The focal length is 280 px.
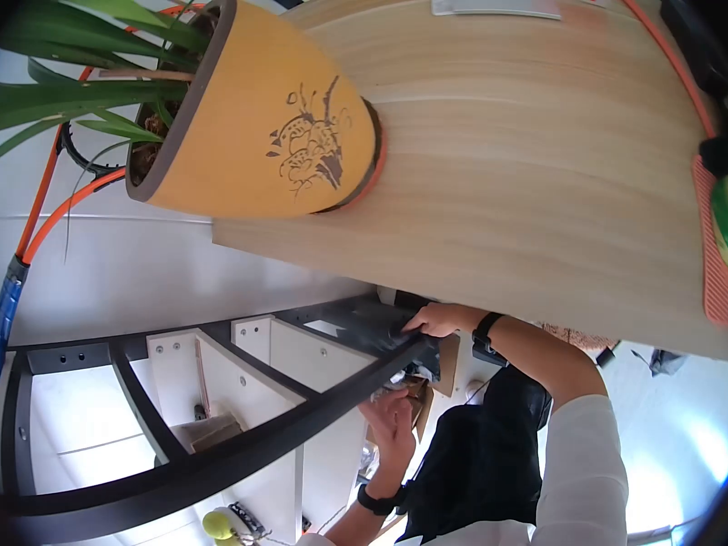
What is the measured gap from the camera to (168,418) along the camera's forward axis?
33.2 cm

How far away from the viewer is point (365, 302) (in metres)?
0.896

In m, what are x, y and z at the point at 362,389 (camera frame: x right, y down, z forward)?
(-0.001, 0.162, 0.366)

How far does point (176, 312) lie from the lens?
36.7 centimetres

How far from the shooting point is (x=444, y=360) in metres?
0.726

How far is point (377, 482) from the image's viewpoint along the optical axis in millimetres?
328

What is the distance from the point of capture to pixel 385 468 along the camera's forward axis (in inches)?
13.17

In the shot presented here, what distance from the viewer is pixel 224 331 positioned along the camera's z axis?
45.8 cm

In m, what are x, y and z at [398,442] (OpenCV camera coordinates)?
(0.051, 0.243, 0.345)

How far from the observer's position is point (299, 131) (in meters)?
0.136

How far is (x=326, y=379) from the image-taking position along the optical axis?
0.451 metres
